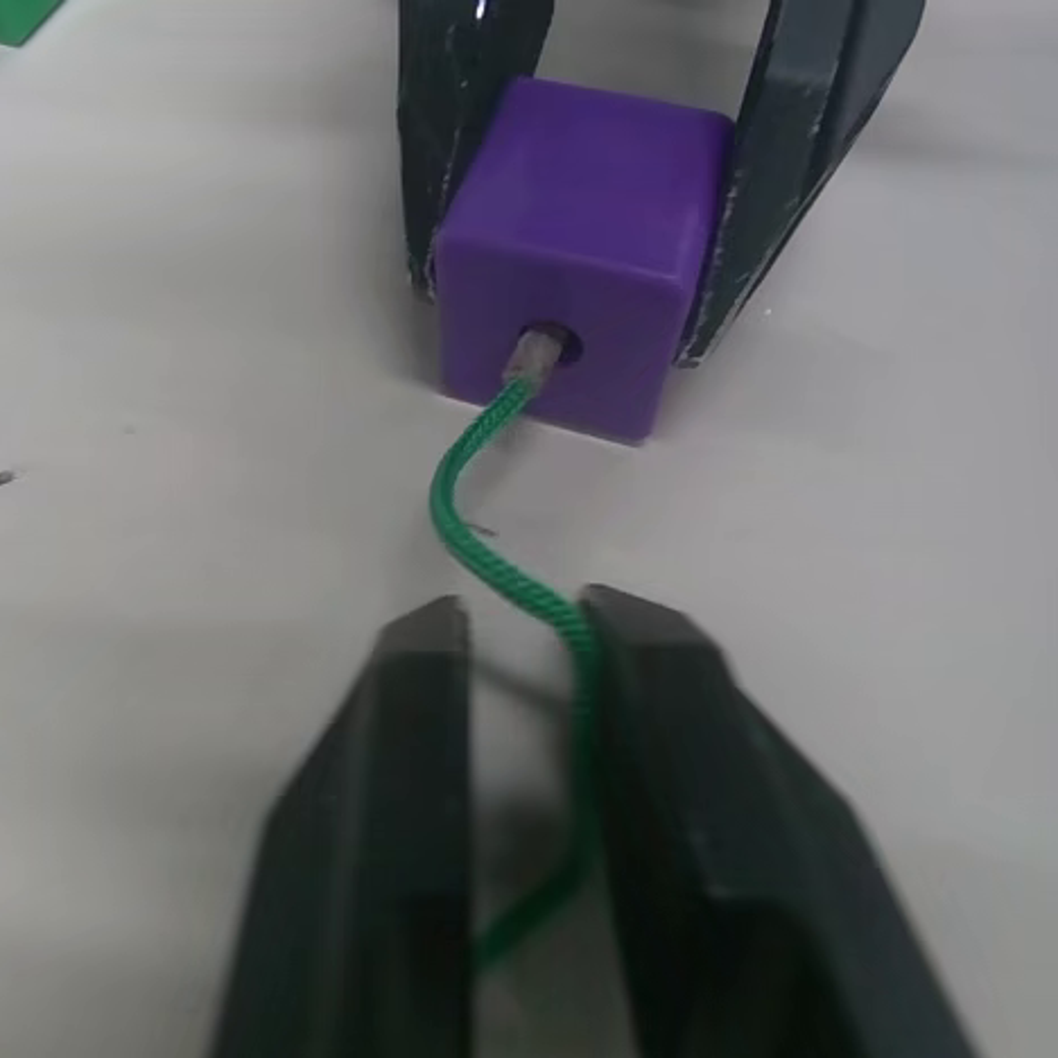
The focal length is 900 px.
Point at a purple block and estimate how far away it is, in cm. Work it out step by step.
Pixel: (577, 227)
Opposite edges: (447, 219), (696, 284)
Size in the image = √((696 − 447)² + (284 − 219)²) = 257 px
Real size ≈ 2.8 cm
Depth = focal length × real size ÷ size in the image = 900 × 2.8 ÷ 257 = 9.8 cm
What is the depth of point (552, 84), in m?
0.107
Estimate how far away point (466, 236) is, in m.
0.097
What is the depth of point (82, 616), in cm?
10.6
